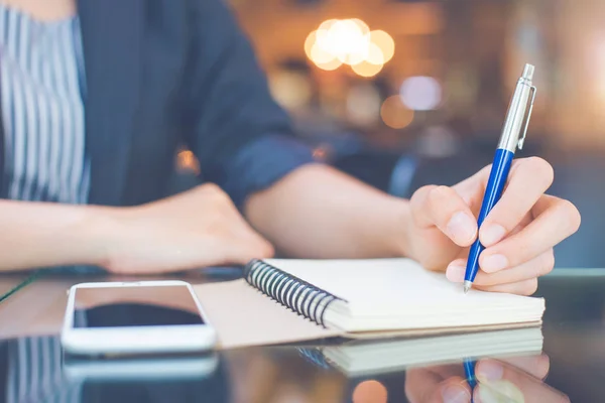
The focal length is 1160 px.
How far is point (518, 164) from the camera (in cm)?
63.8
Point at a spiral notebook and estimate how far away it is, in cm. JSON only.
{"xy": [352, 301], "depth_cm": 56.5}
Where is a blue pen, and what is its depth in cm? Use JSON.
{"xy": [504, 159], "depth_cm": 63.4}
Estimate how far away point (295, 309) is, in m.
0.598
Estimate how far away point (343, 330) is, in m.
0.560
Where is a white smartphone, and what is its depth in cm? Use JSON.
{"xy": [135, 319], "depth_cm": 55.7}
